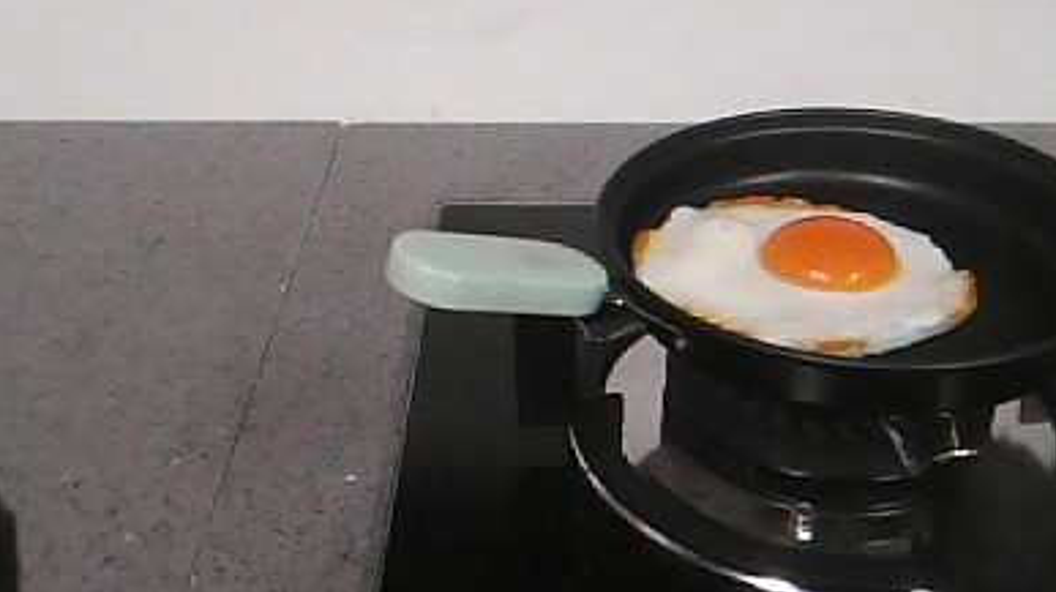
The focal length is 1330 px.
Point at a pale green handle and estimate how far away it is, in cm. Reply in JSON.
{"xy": [448, 268], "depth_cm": 35.5}
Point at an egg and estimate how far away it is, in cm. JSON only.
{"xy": [825, 279], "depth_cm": 42.3}
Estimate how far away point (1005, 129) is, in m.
0.70
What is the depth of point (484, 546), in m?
0.43
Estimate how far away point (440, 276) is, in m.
0.35
